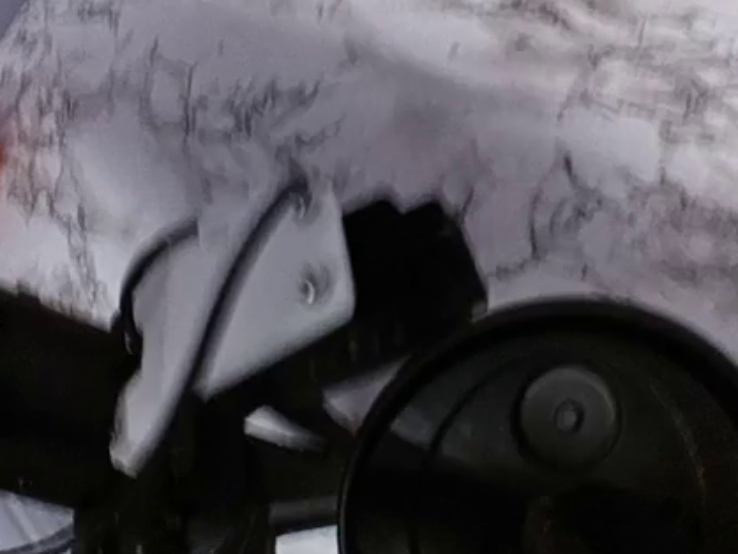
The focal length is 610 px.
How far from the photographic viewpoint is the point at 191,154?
317 millimetres

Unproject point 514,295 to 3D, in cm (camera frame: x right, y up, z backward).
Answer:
(5.5, -0.7, -22.7)

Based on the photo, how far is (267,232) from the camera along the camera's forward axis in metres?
0.121

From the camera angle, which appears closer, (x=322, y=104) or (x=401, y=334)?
(x=401, y=334)

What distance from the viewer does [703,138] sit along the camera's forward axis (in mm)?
207

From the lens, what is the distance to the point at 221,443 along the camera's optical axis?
145mm

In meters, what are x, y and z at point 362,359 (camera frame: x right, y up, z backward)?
(-0.001, -0.016, -0.116)

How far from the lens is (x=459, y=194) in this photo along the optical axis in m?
0.246

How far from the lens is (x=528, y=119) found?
241mm

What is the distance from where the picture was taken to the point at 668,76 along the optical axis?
0.219 meters

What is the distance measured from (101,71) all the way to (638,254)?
35.8 cm

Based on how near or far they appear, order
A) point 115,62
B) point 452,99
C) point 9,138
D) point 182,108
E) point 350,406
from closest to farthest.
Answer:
point 350,406, point 452,99, point 182,108, point 115,62, point 9,138

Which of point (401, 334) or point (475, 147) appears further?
point (475, 147)

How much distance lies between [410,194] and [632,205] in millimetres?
92

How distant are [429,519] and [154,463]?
2.48 inches

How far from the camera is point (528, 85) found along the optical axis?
9.61 inches

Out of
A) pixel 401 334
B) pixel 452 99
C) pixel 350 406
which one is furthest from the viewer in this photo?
pixel 452 99

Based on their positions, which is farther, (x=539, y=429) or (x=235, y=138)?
(x=235, y=138)

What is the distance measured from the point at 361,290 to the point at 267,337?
0.021 metres

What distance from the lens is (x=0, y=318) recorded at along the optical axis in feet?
0.428

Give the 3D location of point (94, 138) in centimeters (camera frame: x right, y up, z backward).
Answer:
(-17.9, 8.7, -36.1)

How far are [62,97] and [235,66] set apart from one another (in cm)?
16.8

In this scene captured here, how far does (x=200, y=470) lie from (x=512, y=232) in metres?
0.149
